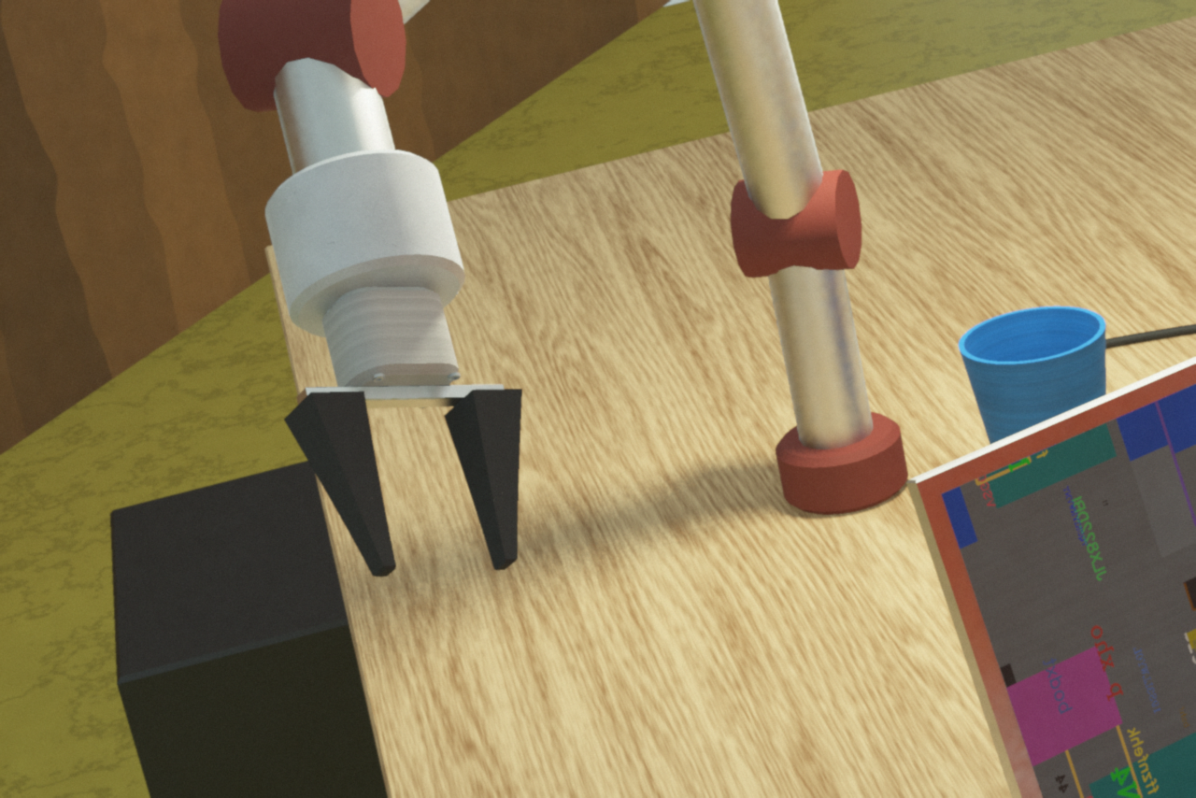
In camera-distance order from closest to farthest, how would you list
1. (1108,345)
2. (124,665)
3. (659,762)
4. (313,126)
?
(313,126)
(659,762)
(1108,345)
(124,665)

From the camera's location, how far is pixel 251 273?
16.019 feet

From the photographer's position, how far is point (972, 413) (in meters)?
1.755

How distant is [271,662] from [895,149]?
0.643m

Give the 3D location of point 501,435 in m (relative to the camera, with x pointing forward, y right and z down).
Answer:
(1.168, -0.038, 0.014)

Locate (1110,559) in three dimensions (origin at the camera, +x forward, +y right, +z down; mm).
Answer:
(1212, 208, 65)

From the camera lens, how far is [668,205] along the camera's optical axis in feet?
7.356

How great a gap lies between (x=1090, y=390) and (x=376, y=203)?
561 mm

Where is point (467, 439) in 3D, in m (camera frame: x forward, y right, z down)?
(1.171, -0.051, 0.016)

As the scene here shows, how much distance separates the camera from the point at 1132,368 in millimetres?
1768

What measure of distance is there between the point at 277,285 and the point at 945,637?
0.889 metres

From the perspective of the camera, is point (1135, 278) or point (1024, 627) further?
point (1135, 278)

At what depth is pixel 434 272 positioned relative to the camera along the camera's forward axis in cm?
116.5

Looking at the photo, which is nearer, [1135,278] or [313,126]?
[313,126]

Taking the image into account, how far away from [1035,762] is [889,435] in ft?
1.583

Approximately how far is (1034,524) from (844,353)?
45.1 cm

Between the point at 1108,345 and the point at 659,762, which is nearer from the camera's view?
the point at 659,762

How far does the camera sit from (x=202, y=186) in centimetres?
476.9

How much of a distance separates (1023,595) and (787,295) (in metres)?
0.460

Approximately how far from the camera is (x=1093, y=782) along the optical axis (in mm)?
1205

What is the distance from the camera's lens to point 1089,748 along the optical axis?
47.44 inches

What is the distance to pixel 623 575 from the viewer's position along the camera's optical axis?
164.5 cm

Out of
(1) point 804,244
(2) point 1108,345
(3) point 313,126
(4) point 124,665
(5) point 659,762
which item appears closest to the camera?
(3) point 313,126
